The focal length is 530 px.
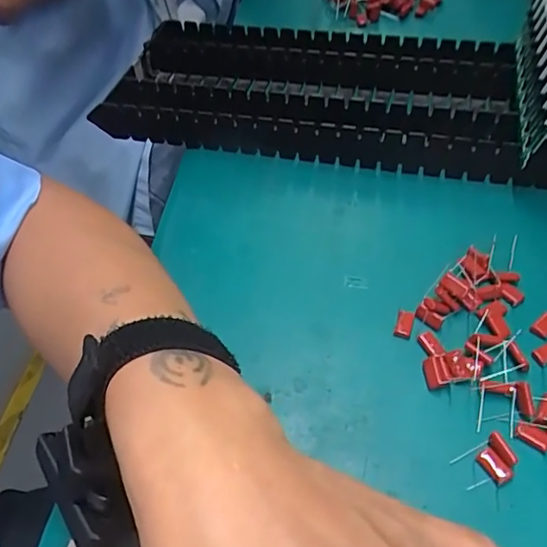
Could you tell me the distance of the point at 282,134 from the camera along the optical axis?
0.38 meters

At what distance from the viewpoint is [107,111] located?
401mm

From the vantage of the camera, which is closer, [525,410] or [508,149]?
[525,410]

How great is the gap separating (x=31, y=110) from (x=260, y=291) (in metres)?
0.43

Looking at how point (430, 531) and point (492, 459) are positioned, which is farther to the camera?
point (492, 459)

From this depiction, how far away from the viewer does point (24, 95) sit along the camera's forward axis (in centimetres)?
58.6

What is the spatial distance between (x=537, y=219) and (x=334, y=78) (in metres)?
0.20

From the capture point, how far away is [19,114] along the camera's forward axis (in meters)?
0.60

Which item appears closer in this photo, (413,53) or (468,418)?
(468,418)

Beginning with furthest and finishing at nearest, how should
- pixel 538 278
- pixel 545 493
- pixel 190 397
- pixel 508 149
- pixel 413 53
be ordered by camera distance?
1. pixel 413 53
2. pixel 508 149
3. pixel 538 278
4. pixel 545 493
5. pixel 190 397

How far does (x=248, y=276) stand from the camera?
1.115 ft

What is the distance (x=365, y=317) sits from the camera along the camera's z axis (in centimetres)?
30.9

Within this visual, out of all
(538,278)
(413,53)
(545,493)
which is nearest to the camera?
(545,493)

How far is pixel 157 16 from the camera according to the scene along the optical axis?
57.8cm

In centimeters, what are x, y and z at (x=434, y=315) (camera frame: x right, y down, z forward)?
(9.0, 2.3, 29.3)

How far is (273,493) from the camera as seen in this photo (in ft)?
0.53

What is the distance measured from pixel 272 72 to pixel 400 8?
19.1 centimetres

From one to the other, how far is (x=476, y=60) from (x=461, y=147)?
0.10 meters

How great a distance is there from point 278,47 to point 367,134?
125 millimetres

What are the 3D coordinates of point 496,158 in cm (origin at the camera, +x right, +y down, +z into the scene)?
(15.1, -7.8, 35.6)

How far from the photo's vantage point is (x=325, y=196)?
0.37m

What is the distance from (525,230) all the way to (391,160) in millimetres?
102

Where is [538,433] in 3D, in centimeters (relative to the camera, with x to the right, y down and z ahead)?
(12.7, 7.6, 25.1)
